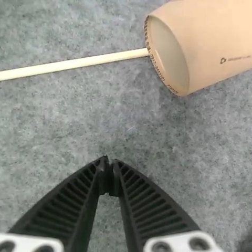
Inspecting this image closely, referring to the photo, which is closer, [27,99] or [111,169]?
[111,169]

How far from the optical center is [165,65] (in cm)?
16.3

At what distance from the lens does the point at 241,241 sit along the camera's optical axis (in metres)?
0.16

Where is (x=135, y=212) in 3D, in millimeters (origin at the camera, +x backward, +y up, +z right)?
(-93, -34, 4)

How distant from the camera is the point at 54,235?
0.08 meters

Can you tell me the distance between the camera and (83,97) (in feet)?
0.52

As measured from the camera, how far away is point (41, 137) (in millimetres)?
149

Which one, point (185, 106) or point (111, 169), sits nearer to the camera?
point (111, 169)

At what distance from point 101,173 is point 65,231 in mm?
36

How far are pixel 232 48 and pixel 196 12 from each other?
0.03m

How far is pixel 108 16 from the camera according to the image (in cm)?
17.3

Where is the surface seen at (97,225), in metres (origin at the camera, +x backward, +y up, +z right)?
(-0.143, -0.060, -0.017)

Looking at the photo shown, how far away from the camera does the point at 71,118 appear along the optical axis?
154mm

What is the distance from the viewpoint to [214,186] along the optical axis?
0.529ft

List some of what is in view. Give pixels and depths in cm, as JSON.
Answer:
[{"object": "paper cup", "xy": [212, 42], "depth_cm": 12.0}, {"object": "chopstick", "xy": [50, 67], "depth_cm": 15.8}]

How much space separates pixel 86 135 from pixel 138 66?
6.2 centimetres

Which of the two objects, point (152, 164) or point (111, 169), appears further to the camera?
point (152, 164)

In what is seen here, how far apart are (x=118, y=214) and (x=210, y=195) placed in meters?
0.06
